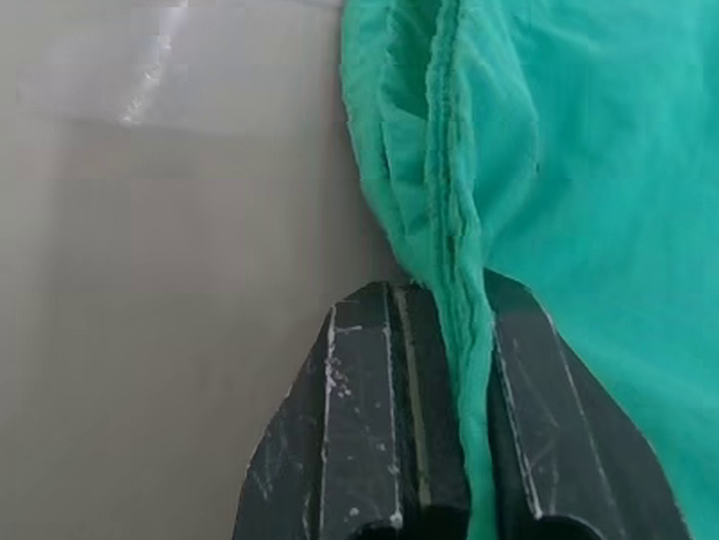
farther of the spot at x=165, y=36 and the spot at x=179, y=406 = spot at x=165, y=36
camera depth of the spot at x=555, y=360 (inches) = 2.7
more distant: the spot at x=494, y=281 or the spot at x=190, y=285 = spot at x=190, y=285
